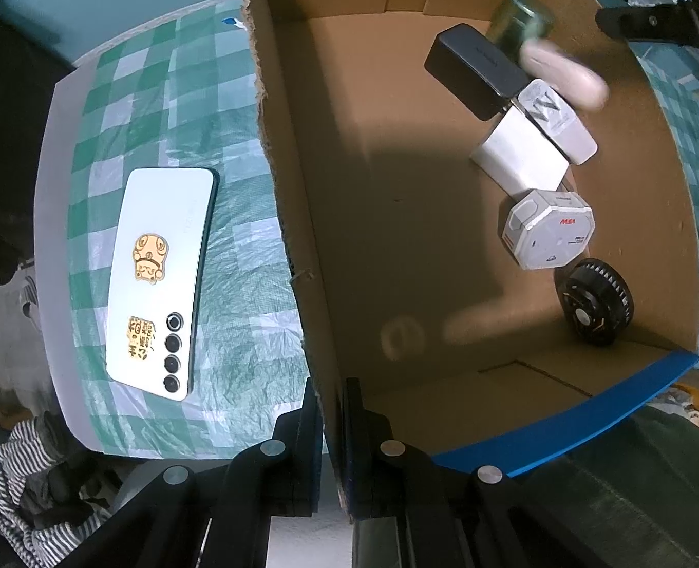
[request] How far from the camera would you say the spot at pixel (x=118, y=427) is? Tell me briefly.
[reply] In this image, the depth of the spot at pixel (x=118, y=427) is roughly 188mm.
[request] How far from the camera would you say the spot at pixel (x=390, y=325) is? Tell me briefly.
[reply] In this image, the depth of the spot at pixel (x=390, y=325) is roughly 198mm.
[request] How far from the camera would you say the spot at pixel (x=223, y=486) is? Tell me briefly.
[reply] In this image, the depth of the spot at pixel (x=223, y=486) is roughly 58mm.
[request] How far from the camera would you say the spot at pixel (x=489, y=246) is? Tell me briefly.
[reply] In this image, the depth of the spot at pixel (x=489, y=246) is roughly 202mm.
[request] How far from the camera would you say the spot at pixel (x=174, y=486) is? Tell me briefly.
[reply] In this image, the depth of the spot at pixel (x=174, y=486) is roughly 55mm.
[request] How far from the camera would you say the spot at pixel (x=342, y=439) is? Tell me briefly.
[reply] In this image, the depth of the spot at pixel (x=342, y=439) is roughly 98mm.
